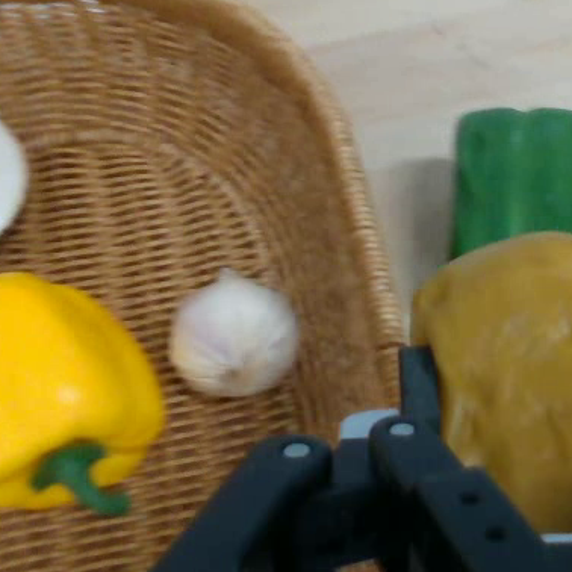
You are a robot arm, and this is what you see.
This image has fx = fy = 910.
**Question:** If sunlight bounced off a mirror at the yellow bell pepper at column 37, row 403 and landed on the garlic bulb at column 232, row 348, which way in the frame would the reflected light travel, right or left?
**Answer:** right

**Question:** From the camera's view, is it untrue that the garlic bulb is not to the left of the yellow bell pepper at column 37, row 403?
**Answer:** no

